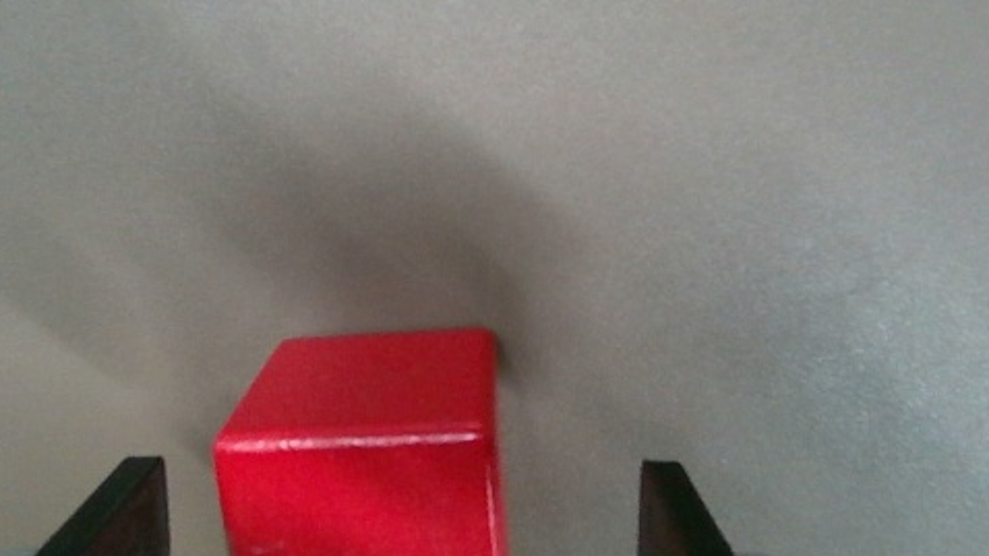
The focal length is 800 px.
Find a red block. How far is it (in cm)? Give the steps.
Pixel: (354, 453)
Edge pixels: (225, 513), (499, 497)
Span in pixels = √((499 - 225)² + (513 - 497)²) = 274 px
Real span ≈ 4.7 cm
Distance from the camera = focal length · real span / span in pixels = 800 · 4.7 / 274 = 13.7 cm
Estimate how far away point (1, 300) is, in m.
0.187
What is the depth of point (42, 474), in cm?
19.5
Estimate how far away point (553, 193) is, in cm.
17.5
